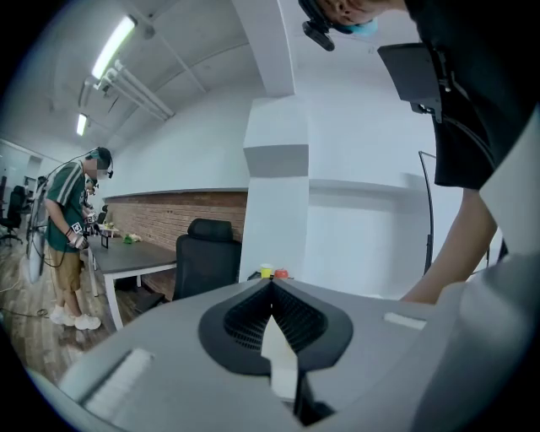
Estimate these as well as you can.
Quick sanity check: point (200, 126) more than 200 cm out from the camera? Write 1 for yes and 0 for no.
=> 0
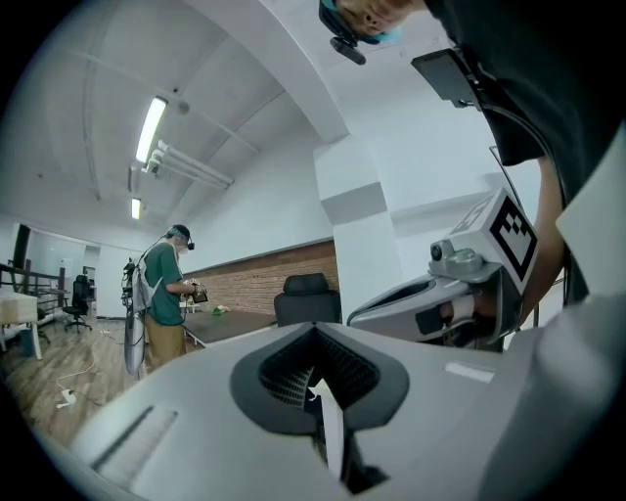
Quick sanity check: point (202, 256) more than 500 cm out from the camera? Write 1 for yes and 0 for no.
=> 0
